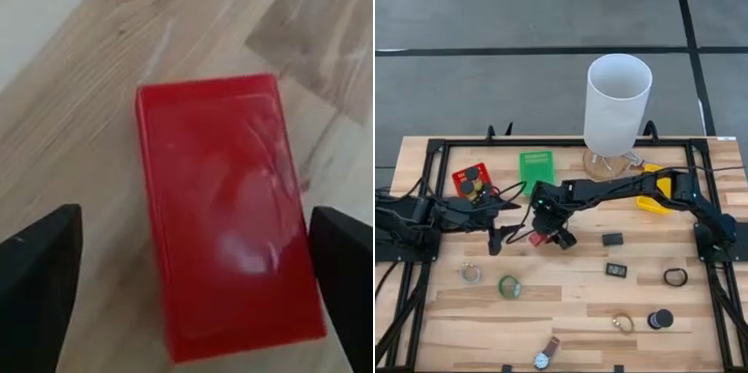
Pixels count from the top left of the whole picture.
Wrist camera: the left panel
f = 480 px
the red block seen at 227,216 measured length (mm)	62
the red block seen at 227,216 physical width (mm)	36
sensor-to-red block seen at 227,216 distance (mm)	108
